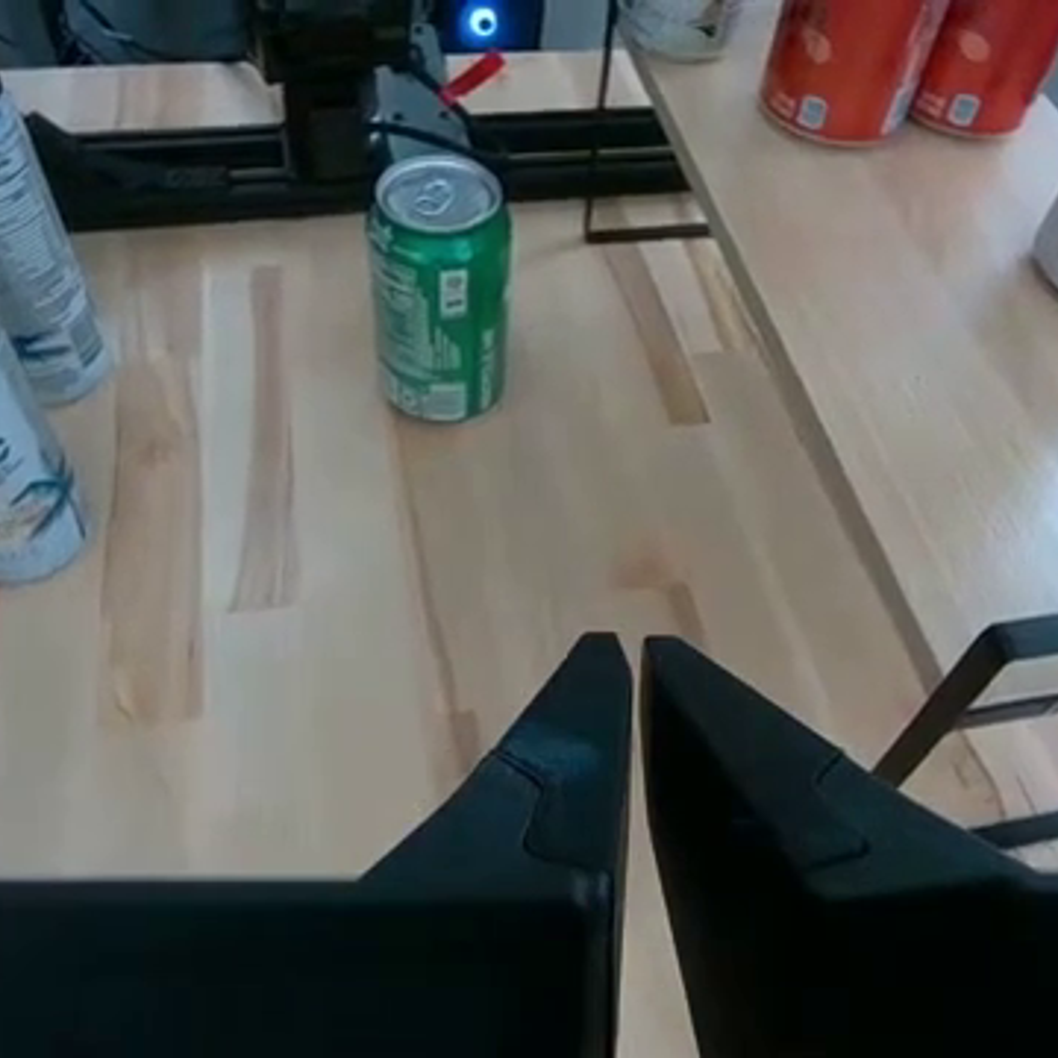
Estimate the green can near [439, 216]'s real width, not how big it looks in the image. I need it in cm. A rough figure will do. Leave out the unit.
6
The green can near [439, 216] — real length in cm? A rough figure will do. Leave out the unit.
13
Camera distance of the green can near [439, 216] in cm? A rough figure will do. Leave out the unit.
41
